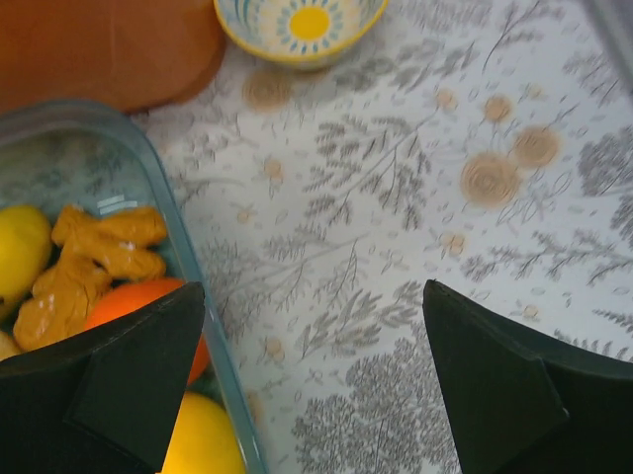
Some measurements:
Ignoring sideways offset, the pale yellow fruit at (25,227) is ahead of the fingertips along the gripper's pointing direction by 3.8 in.
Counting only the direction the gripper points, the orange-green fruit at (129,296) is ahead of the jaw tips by 1.4 in.
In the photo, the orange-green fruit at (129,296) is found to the left of the gripper.
